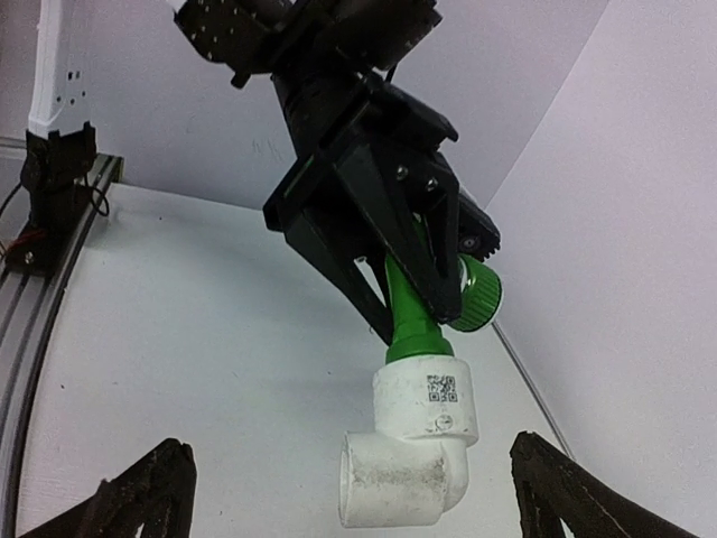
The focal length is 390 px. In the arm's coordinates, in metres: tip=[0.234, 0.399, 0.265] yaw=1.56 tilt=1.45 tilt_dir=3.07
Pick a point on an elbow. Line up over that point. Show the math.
Elbow: pixel (409, 462)
Where the gripper would land: (340, 479)
Error right in the image: about 0.020 m
Error up in the image: about 0.007 m
Image right, in the arm's axes = (cos(yaw), sin(yaw)) = (cos(1.56), sin(1.56)) = (0.011, 1.000)
Image up, in the arm's axes = (-sin(yaw), cos(yaw)) = (-1.000, 0.011)
Move = error right * image right + error up * image up = 0.020 * (0.011, 1.000) + 0.007 * (-1.000, 0.011) = (-0.007, 0.020) m
Target = tip + move = (0.234, 0.399) + (-0.007, 0.020) = (0.227, 0.419) m
Length of the move = sqrt((-0.007)^2 + 0.020^2) = 0.021 m
Lined up already (within 0.02 m)? 0.021 >= 0.02, so no
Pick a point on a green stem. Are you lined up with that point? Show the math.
Green stem: pixel (417, 312)
Where the gripper would land: (340, 479)
Error right in the image: about 0.022 m
Error up in the image: about 0.065 m
Image right, in the arm's axes = (cos(yaw), sin(yaw)) = (cos(1.56), sin(1.56)) = (0.011, 1.000)
Image up, in the arm's axes = (-sin(yaw), cos(yaw)) = (-1.000, 0.011)
Move = error right * image right + error up * image up = 0.022 * (0.011, 1.000) + 0.065 * (-1.000, 0.011) = (-0.065, 0.023) m
Target = tip + move = (0.234, 0.399) + (-0.065, 0.023) = (0.169, 0.422) m
Length of the move = sqrt((-0.065)^2 + 0.023^2) = 0.069 m
Lined up (within 0.02 m)? 0.069 >= 0.02, so no
